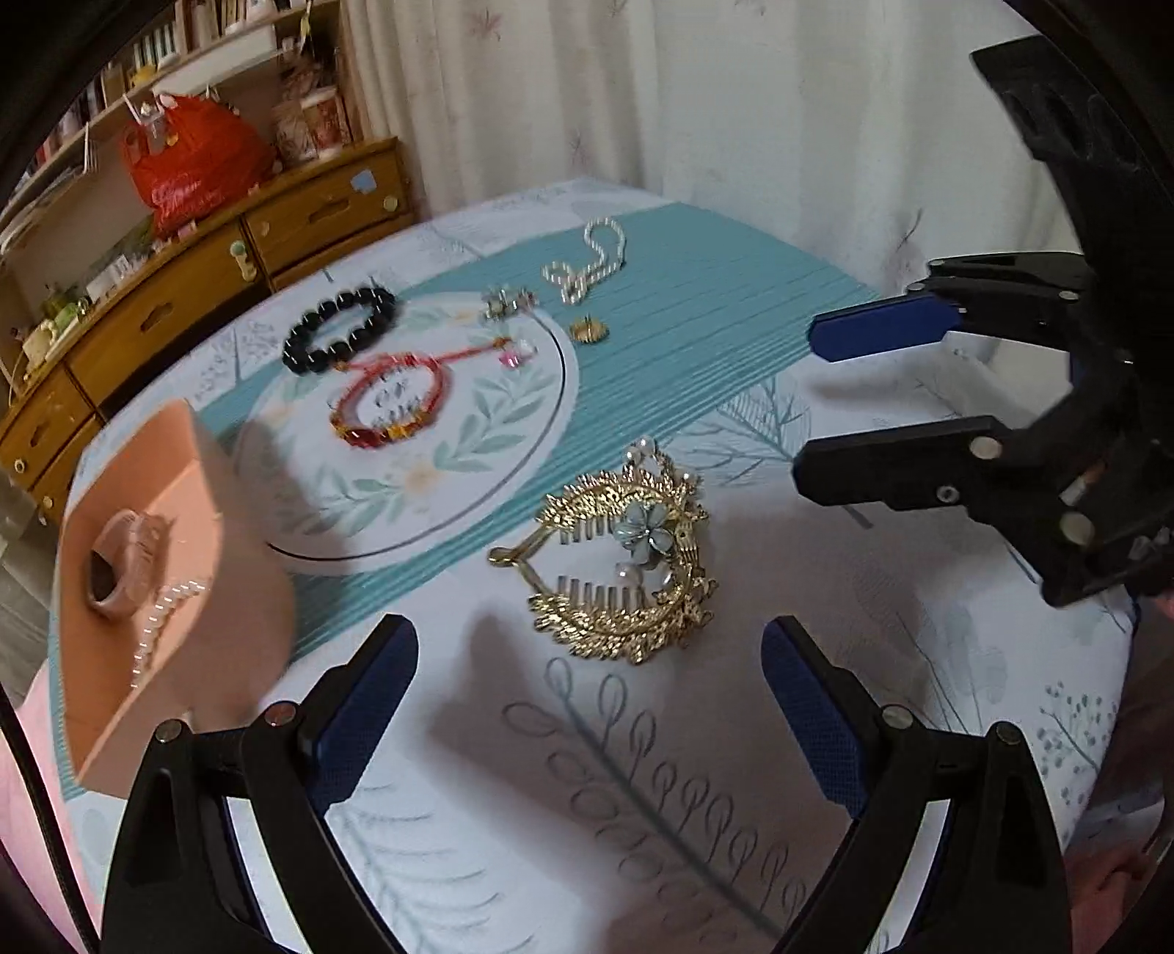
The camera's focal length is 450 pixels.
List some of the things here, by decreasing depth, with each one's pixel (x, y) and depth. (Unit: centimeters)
1. wooden drawer cabinet: [301, 222], 63.0 cm
2. white pearl bracelet: [574, 285], 26.3 cm
3. black bead bracelet: [297, 356], 23.4 cm
4. gold shell brooch: [588, 329], 23.1 cm
5. red braided bracelet: [422, 414], 19.8 cm
6. gold hair clip: [649, 506], 15.9 cm

